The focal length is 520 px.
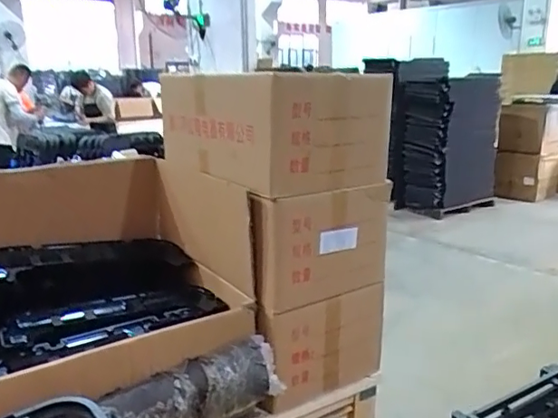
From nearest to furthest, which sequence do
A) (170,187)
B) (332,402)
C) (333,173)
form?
(333,173), (332,402), (170,187)

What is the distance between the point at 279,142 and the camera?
1.207 meters

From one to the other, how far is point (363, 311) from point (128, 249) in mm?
638

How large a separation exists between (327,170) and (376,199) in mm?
174

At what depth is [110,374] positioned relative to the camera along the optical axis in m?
1.017

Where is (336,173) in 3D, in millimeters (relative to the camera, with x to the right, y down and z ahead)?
(128, -79, 1161)

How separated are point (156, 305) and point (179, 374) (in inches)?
11.05

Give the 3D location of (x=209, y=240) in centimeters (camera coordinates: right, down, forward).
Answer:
(-17.6, 7.9, 132.9)

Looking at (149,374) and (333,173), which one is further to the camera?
(333,173)

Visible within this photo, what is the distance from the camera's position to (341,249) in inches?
47.81

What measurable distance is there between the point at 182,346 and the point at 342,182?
496 millimetres

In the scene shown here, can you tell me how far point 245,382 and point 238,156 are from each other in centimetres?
47.8

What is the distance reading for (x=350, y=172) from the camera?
3.891 ft

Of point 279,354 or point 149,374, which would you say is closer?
point 149,374

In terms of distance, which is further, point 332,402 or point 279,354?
point 332,402

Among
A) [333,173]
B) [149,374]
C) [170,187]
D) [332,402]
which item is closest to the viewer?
[149,374]

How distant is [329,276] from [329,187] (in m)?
0.208

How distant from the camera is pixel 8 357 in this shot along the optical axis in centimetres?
101.7

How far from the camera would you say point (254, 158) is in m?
1.122

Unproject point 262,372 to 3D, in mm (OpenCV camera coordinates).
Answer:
(-36, 348, 1113)

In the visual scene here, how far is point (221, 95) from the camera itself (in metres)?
1.213

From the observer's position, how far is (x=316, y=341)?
1236 mm

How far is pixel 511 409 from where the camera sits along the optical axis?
161.9cm
